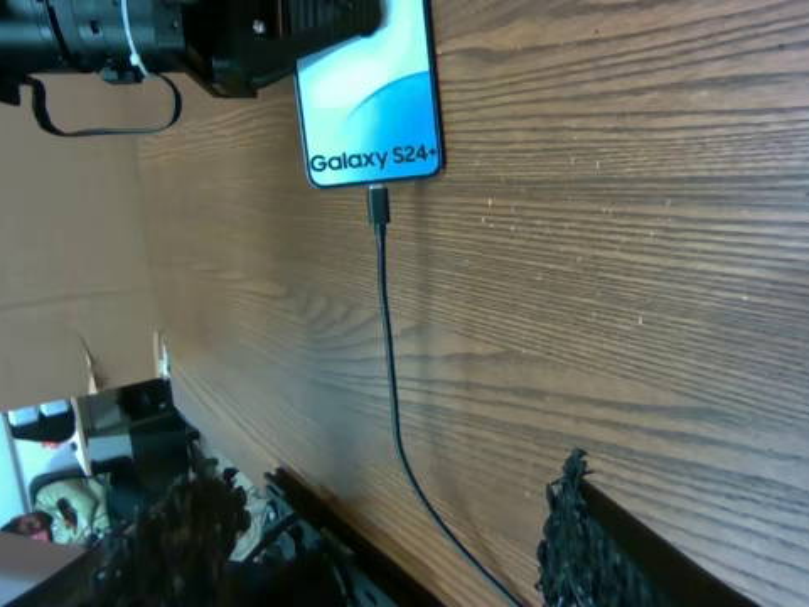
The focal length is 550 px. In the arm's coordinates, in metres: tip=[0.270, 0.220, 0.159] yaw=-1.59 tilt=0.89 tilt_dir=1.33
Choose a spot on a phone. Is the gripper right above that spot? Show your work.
Phone: at (364, 81)
Going straight down, the gripper lands at: (754, 321)
Gap right in the image ~ -0.195 m
Gap up in the image ~ 0.097 m
Image right, in the arm's axes = (cos(yaw), sin(yaw)) = (cos(-1.59), sin(-1.59)) = (-0.019, -1.000)
Image up, in the arm's axes = (-sin(yaw), cos(yaw)) = (1.000, -0.019)
Move = gap right * image right + gap up * image up = -0.195 * (-0.019, -1.000) + 0.097 * (1.000, -0.019) = (0.101, 0.193) m
Target = tip + move = (0.270, 0.220) + (0.101, 0.193) = (0.371, 0.413) m
Length of the move = sqrt(0.101**2 + 0.193**2) = 0.218 m
Lined up (within 0.02 m)? 0.218 >= 0.02, so no
